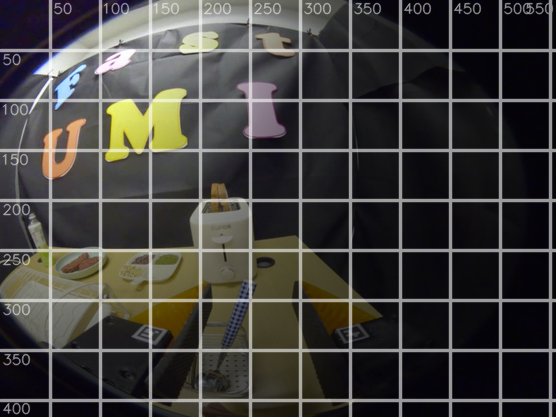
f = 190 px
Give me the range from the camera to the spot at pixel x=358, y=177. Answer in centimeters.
77.6 cm

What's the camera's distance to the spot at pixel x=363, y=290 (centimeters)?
75.4 cm

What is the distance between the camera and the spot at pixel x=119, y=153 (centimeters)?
47.4 cm

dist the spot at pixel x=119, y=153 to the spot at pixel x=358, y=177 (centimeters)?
99.3 cm

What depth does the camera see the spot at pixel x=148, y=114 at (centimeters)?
48.4 cm

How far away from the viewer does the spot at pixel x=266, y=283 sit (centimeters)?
35.8 cm

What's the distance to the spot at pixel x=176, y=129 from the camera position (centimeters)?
53.7 cm

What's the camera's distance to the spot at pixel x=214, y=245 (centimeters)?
32.7 cm

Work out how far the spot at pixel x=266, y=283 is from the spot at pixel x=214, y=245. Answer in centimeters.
14.0 cm

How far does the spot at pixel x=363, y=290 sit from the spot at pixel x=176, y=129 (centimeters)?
112.2 cm

